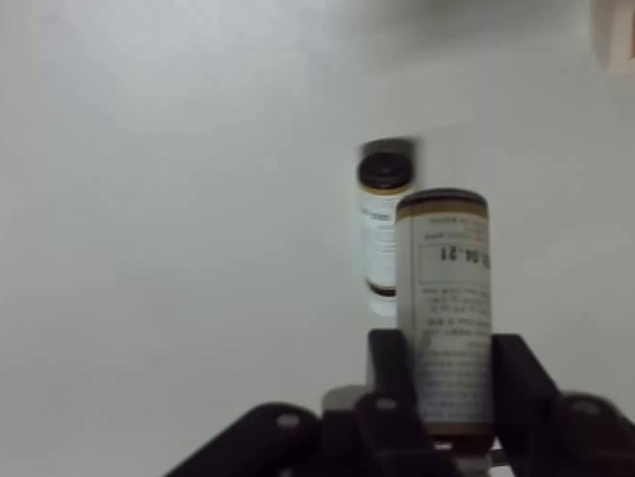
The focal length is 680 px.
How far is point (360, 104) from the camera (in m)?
0.275
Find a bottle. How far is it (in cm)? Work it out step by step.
Pixel: (442, 297)
Opposite edges: (441, 188), (447, 437)
Apparent size = sqrt((447 - 441)^2 + (437 - 188)^2) = 249 px
Real size ≈ 6.1 cm
Distance from the camera = focal length * real size / apparent size = 680 * 6.1 / 249 = 16.7 cm
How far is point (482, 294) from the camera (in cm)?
16.5
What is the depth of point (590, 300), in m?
0.342
